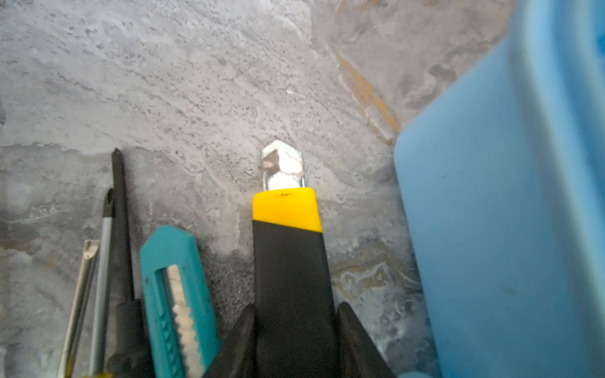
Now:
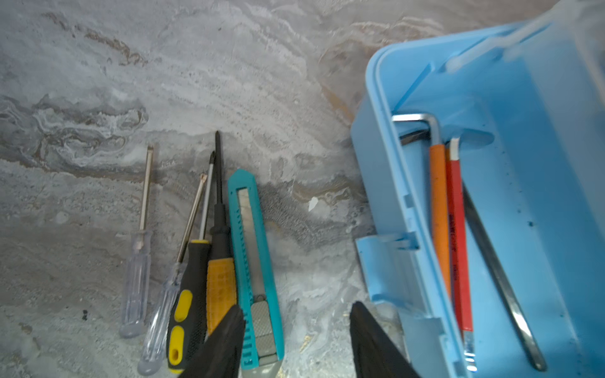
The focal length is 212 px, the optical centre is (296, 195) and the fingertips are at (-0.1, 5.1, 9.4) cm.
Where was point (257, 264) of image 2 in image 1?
out of view
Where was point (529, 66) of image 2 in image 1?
out of view
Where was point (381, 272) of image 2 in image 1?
out of view
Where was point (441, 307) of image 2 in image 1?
out of view
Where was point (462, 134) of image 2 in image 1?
out of view
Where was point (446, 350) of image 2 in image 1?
out of view
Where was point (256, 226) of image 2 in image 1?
[202, 342]
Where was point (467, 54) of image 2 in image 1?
out of view
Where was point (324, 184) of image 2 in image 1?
[339, 255]
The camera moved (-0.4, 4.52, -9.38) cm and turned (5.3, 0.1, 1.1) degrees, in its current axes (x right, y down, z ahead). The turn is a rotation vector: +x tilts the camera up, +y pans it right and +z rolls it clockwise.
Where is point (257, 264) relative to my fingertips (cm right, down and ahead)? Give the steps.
In image 1: out of view, so can't triangulate
Estimated depth ≈ 17.3 cm
Right of the camera ≈ -3.1 cm
Down from the camera ≈ 5.3 cm
Offset = (right, down, depth) - fingertips = (-3.1, 5.3, 17.3) - (-0.1, 5.1, 9.4) = (-3.0, 0.2, 7.9) cm
Between the fingers? no
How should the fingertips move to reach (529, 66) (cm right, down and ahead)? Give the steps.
In image 1: out of view, so can't triangulate
Estimated depth ≈ 13.0 cm
Right of the camera ≈ 14.3 cm
Down from the camera ≈ -7.4 cm
Offset = (right, down, depth) - fingertips = (14.3, -7.4, 13.0) - (-0.1, 5.1, 9.4) = (14.4, -12.5, 3.6) cm
Between the fingers? no
